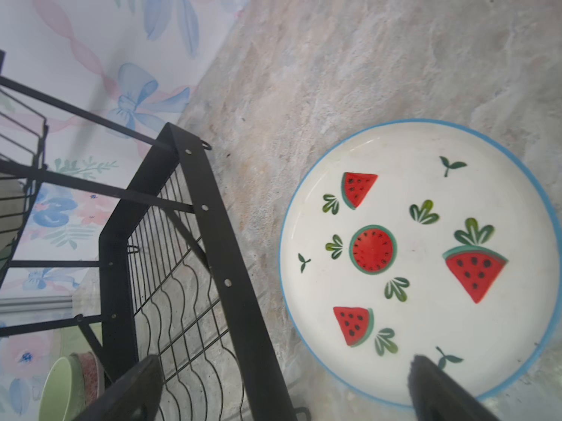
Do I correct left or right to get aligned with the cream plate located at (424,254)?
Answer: From what I can see, right.
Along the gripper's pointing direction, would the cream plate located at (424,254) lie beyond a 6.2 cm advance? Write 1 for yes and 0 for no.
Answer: 1
